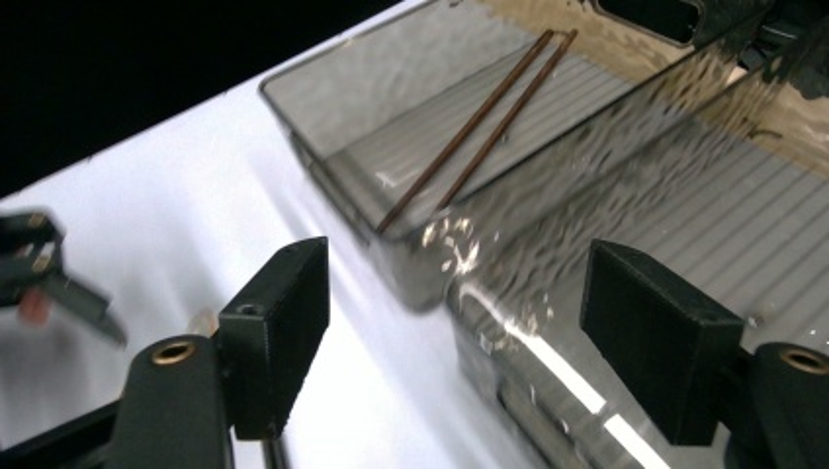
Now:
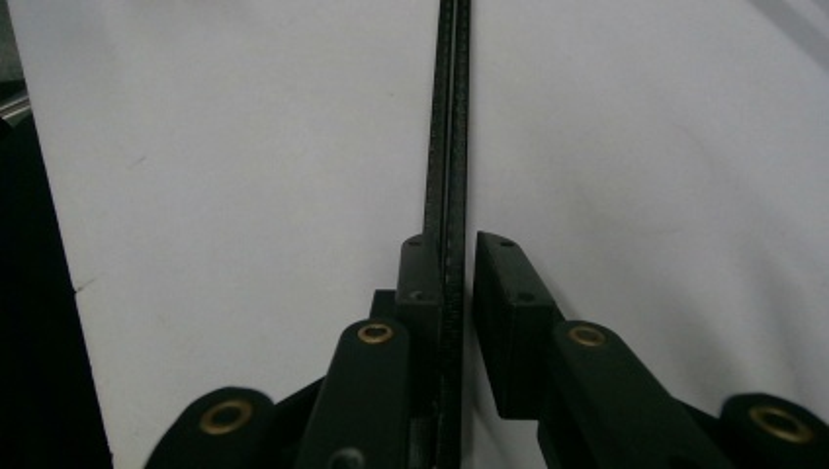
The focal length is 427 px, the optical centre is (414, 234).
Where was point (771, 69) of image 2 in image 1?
out of view
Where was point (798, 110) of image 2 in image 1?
out of view
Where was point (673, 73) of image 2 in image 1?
out of view
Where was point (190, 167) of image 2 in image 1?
out of view
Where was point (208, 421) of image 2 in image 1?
on the gripper
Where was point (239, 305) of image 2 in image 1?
out of view
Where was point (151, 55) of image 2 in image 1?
out of view
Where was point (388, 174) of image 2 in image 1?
out of view
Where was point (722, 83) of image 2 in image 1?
out of view
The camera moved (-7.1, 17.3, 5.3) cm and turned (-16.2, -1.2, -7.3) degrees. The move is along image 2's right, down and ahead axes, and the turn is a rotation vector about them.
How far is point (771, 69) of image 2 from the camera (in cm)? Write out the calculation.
Same point in image 1: out of view, so can't triangulate
Depth ≈ 13.0 cm
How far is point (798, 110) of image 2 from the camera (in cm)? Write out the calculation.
Same point in image 1: out of view, so can't triangulate
Depth ≈ 12.4 cm
